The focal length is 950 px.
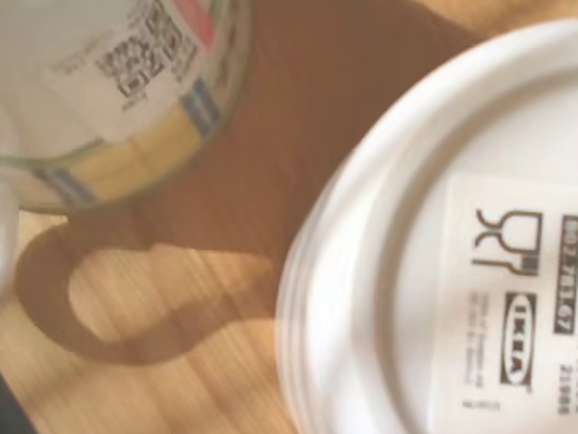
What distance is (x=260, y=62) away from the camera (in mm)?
232

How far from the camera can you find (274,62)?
0.232 meters

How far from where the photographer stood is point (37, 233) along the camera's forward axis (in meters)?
0.232

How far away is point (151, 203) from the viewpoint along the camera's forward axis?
0.763 ft

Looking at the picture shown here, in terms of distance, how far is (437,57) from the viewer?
229 mm

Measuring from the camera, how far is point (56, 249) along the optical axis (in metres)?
0.232

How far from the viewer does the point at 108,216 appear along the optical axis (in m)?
0.232

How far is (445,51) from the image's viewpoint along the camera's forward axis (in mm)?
229
